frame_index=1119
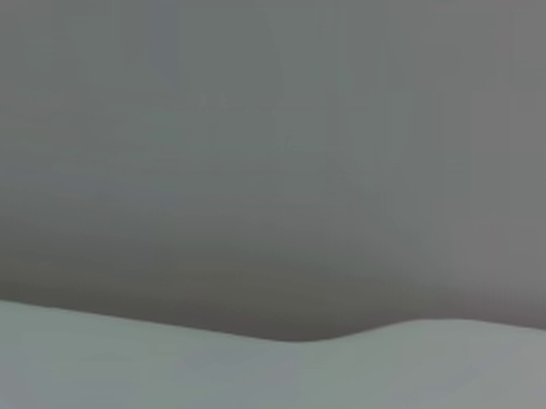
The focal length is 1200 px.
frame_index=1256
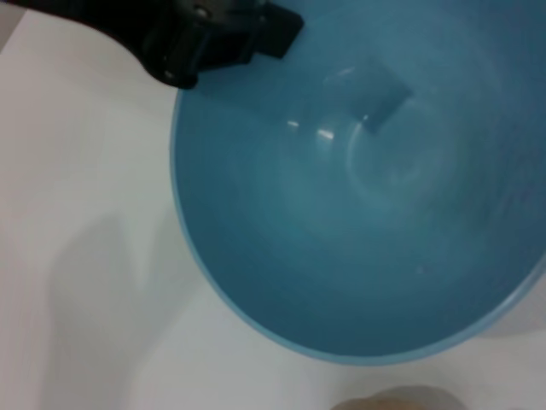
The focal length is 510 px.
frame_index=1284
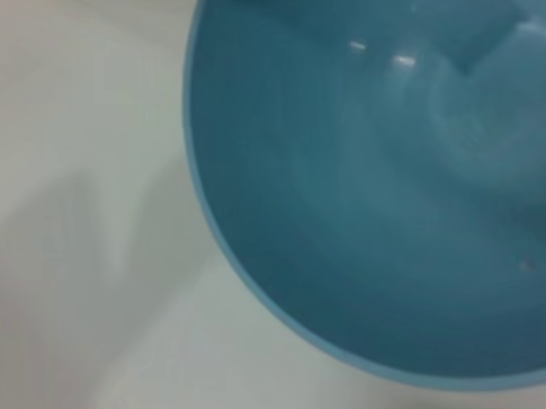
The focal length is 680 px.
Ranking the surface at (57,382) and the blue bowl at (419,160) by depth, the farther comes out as the surface at (57,382).
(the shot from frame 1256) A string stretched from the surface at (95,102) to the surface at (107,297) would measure 181 mm.
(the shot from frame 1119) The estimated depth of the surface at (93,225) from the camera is 453 mm.
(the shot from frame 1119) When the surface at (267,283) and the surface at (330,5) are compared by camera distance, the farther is the surface at (267,283).
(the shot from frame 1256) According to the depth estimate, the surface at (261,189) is 238 mm from the camera.
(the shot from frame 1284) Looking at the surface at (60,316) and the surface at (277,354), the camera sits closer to the surface at (277,354).
